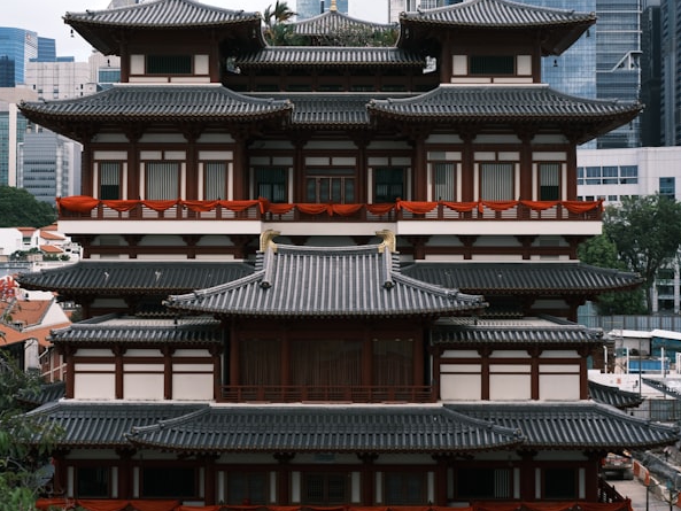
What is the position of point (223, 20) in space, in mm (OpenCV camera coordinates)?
(-3914, -7869, 27025)

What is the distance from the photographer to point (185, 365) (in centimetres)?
2555

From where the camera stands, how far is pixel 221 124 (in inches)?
1059

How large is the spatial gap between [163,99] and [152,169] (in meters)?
2.39

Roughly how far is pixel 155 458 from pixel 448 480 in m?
8.78

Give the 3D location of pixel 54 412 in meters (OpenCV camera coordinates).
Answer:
(-8.53, 4.68, 24.57)

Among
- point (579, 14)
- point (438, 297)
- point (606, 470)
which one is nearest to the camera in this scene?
point (438, 297)

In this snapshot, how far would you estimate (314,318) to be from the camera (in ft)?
77.3

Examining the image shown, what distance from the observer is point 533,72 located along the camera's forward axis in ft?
92.9

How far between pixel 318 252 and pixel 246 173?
4.54 meters

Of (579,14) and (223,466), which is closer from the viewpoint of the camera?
(223,466)

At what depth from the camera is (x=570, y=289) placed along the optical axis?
25513mm

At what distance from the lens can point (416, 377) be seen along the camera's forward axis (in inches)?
962

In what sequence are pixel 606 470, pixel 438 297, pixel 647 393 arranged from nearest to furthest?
pixel 438 297, pixel 606 470, pixel 647 393

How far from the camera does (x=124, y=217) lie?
26.5 metres

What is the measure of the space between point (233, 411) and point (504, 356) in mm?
8439

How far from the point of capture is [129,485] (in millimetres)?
25028

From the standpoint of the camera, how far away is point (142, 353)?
25.6 metres

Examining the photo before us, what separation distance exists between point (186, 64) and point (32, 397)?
12189mm

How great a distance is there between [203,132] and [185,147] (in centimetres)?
81

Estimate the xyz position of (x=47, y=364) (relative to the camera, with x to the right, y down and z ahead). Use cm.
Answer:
(-2086, 774, 5853)

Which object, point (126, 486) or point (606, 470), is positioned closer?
point (126, 486)

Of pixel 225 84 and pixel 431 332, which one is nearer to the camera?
pixel 431 332
